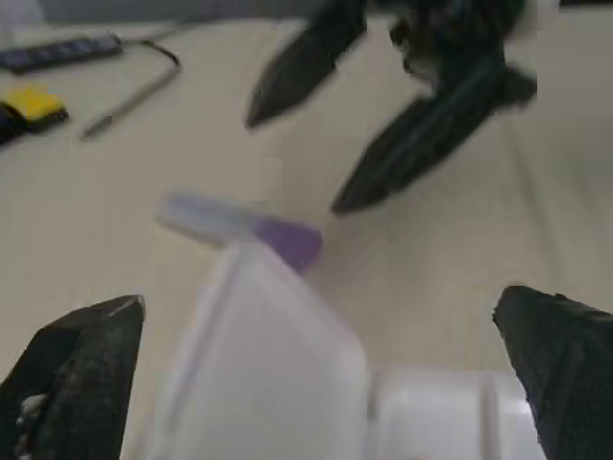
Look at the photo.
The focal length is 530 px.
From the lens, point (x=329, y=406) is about 21.6cm away.
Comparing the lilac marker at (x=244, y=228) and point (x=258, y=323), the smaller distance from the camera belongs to point (x=258, y=323).
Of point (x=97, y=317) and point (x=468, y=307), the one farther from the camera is point (x=468, y=307).
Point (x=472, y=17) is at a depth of 19.6cm.
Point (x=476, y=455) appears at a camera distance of 21.0cm.
